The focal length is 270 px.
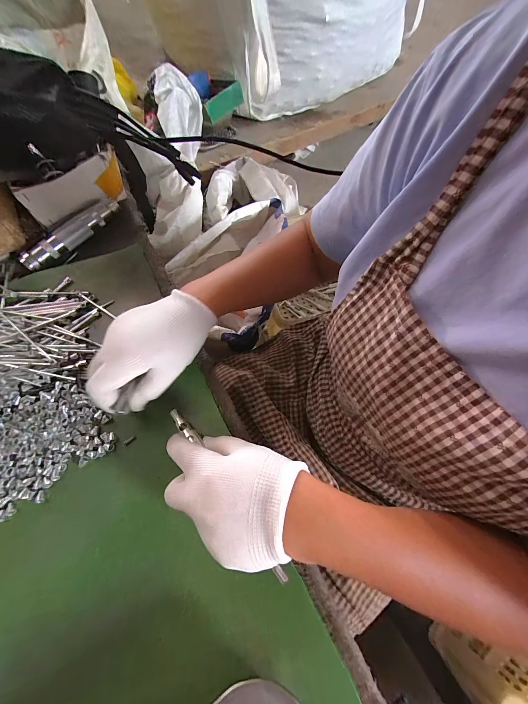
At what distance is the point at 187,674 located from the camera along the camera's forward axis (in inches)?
8.18

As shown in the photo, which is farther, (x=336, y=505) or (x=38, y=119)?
(x=38, y=119)

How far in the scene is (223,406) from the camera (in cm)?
29.4

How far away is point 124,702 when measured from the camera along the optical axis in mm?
205

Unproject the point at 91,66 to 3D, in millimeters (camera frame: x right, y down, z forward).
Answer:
(-344, -569, 530)

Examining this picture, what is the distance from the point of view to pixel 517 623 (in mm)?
188

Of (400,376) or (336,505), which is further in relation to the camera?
(400,376)

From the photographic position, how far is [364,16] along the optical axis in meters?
0.874

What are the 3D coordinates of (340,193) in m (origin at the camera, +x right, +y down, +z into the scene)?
(0.079, -0.163, 0.273)

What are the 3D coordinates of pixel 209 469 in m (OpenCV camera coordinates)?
(-0.042, 0.090, 0.205)

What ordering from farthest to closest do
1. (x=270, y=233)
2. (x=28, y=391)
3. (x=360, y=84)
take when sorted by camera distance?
(x=360, y=84) > (x=270, y=233) > (x=28, y=391)

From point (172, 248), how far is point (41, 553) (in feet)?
1.745

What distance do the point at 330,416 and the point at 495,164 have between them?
0.291 meters

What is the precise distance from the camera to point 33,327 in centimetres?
30.3

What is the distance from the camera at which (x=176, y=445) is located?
237mm

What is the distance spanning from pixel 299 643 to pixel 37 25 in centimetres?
104.9

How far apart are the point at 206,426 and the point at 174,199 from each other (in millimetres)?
512

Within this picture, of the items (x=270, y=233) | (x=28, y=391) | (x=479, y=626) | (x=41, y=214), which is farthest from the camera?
(x=270, y=233)

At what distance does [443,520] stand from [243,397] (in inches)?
10.52

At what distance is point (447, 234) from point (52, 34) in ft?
2.887

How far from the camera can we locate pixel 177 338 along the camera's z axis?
9.73 inches

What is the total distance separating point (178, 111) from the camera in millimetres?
796

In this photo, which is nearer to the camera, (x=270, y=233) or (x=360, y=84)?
(x=270, y=233)
